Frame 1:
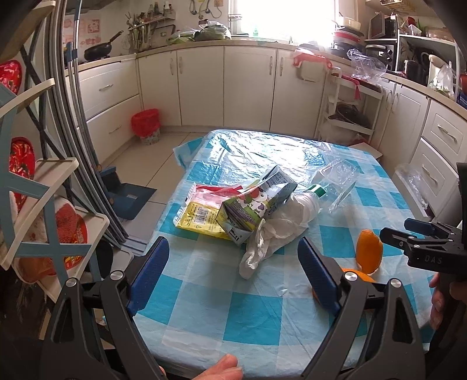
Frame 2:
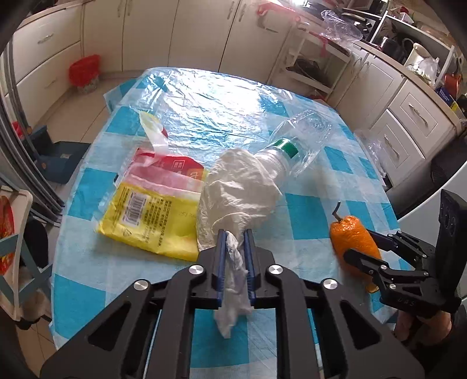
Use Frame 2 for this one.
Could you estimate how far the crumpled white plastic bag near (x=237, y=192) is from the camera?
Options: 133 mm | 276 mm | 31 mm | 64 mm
133 mm
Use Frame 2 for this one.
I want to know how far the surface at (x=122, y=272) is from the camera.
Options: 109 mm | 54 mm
109 mm
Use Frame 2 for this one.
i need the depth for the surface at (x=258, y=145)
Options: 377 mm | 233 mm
233 mm
